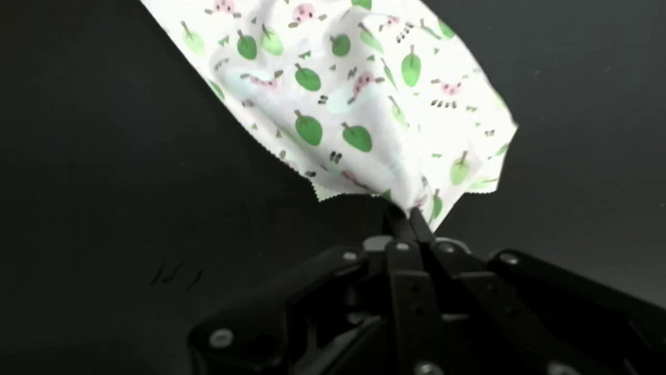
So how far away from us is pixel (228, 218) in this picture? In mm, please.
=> 292 millimetres
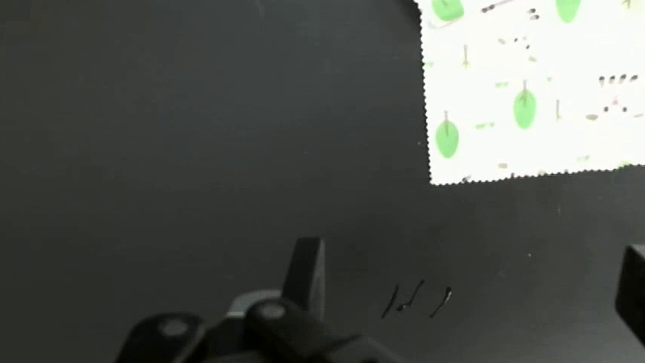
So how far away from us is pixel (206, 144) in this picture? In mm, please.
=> 286 millimetres
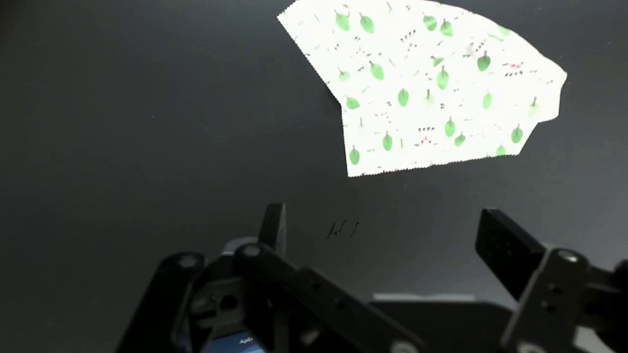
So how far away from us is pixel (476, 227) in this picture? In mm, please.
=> 455 millimetres
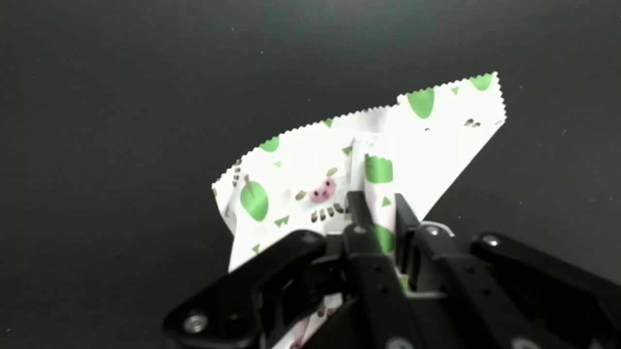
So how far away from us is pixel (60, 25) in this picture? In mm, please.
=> 176 millimetres
